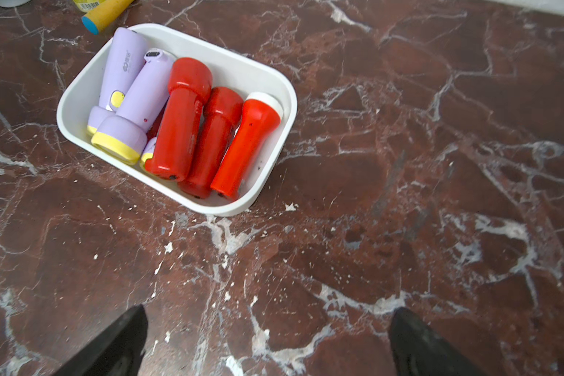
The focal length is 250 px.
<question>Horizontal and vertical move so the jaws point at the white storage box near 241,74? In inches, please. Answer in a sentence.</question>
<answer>Move 1.2 inches left and 2.3 inches up to align with the white storage box near 241,74.</answer>
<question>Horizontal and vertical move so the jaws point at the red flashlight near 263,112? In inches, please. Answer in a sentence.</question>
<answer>Move 0.2 inches left and 0.9 inches up to align with the red flashlight near 263,112.</answer>
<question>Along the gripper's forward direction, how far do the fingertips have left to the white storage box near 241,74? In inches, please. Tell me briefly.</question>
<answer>10.0 inches from the fingertips.</answer>
